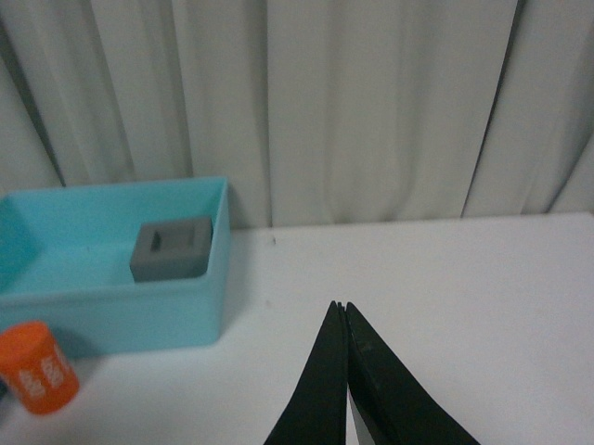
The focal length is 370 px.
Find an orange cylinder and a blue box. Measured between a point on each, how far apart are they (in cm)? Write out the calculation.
Orange cylinder: at (35, 371), depth ~ 32.1 cm
Blue box: at (83, 260), depth ~ 55.0 cm
Gap across the image ~ 11.9 cm
Depth gap = 55.0 - 32.1 = 22.9 cm
Distance = sqrt(gap across the image**2 + depth gap**2) = sqrt(11.9**2 + 22.9**2) = 25.8 cm
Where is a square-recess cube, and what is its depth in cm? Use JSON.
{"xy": [172, 249], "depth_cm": 42.7}
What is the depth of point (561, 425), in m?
0.336
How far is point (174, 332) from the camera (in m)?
0.394
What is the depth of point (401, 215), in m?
0.625
